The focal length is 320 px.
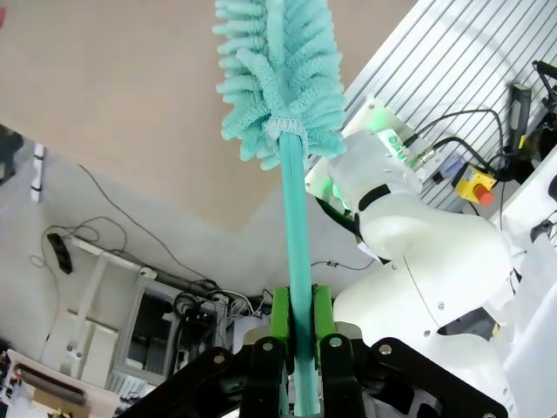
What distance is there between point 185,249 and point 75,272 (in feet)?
3.06

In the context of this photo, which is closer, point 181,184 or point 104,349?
point 181,184

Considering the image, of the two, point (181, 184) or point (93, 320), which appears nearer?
point (181, 184)

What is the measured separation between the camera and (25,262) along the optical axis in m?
1.82

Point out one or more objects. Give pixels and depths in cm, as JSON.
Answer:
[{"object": "duster handle", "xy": [296, 226], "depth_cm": 13.5}]

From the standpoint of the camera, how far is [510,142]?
2.002ft

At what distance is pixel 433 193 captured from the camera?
2.334 ft

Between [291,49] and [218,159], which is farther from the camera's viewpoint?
[218,159]

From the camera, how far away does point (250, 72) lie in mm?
143

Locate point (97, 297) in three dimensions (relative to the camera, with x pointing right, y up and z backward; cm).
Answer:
(-137.1, -62.2, -203.3)

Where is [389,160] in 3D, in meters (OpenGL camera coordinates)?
(0.190, 0.094, -0.529)

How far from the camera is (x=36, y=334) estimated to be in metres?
2.51

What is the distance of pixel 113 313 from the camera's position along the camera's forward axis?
215.0 cm

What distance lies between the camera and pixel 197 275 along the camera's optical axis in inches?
75.07

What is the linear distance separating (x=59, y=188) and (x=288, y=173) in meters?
1.84

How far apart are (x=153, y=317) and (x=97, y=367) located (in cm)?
120.6

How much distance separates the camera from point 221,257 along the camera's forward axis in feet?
5.94

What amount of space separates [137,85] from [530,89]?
773 mm
